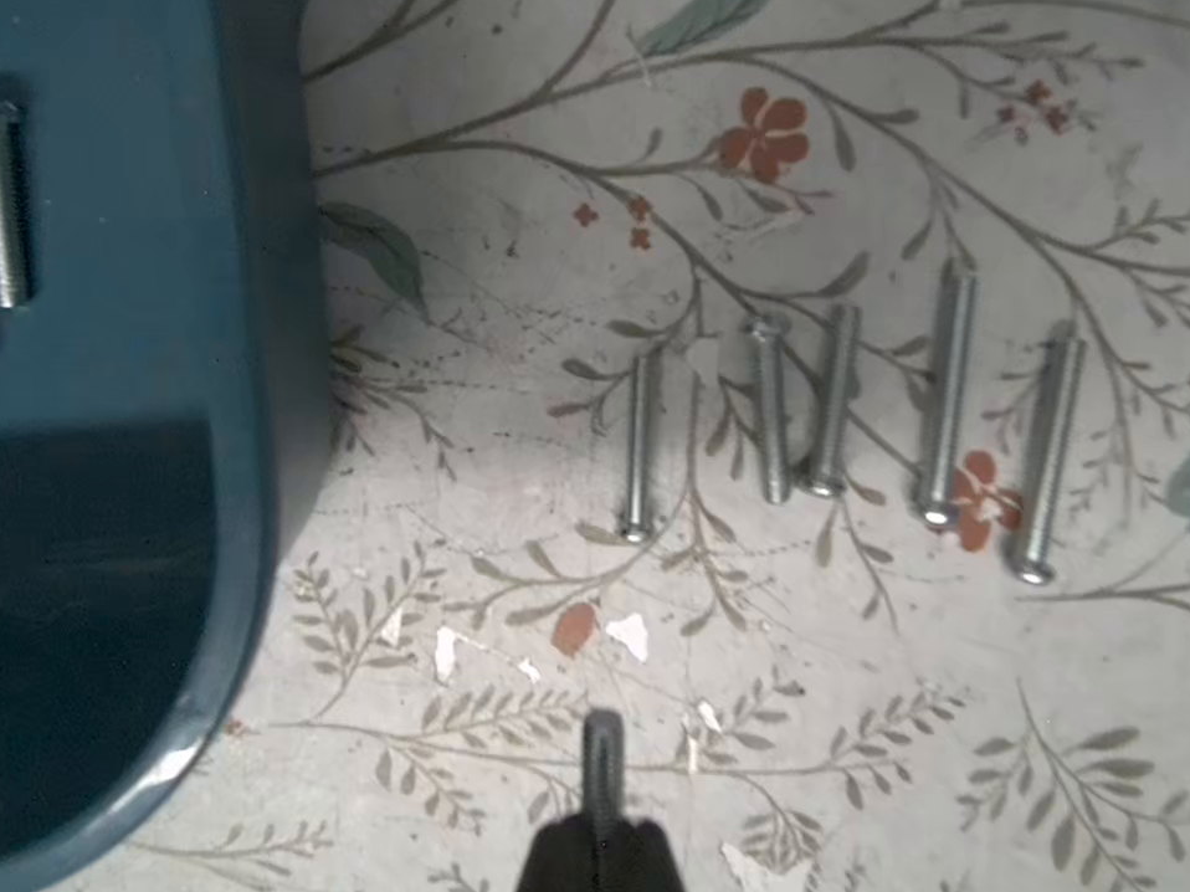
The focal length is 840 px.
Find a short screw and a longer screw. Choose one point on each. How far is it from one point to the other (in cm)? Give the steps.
Short screw: at (824, 471), depth ≈ 15.5 cm
Longer screw: at (1056, 393), depth ≈ 15.6 cm
Offset in the image plane ≈ 4.5 cm
Depth offset = 15.6 - 15.5 = 0.1 cm
Total distance = sqrt(offset in the image plane^2 + depth offset^2) = sqrt(4.5^2 + 0.1^2) = 4.5 cm
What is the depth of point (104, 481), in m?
0.159
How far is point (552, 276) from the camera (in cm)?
15.6
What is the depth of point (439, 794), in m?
0.170
